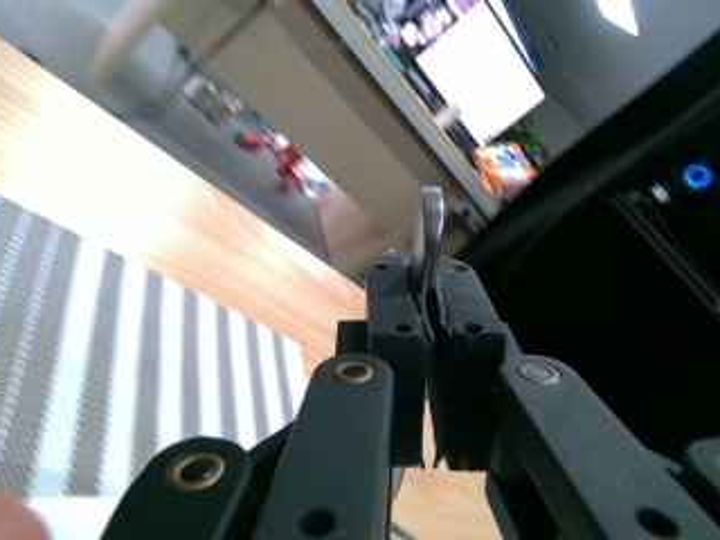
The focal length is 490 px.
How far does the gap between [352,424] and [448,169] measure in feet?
5.813

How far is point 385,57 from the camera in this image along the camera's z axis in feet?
4.668

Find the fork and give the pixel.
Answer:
(430, 232)

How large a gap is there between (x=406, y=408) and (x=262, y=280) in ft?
0.897

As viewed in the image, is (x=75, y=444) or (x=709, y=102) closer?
(x=75, y=444)

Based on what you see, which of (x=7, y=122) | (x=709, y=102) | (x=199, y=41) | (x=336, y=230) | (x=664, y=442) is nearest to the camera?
(x=7, y=122)

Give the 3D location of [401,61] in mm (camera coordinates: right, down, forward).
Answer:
(144, -717, 1677)

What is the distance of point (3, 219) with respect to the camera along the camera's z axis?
0.678 ft

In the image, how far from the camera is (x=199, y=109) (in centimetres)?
195.1

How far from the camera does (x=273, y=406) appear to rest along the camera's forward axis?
0.905 feet

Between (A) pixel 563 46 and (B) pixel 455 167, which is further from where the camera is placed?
(A) pixel 563 46

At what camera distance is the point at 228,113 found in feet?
6.657

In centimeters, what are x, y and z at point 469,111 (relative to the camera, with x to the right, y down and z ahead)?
(43.4, -63.0, 192.8)

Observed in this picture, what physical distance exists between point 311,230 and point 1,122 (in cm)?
194.1

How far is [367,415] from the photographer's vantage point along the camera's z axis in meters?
0.063

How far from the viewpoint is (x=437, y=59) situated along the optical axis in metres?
1.767

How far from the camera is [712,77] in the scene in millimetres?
1160

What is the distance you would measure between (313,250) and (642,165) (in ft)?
4.110
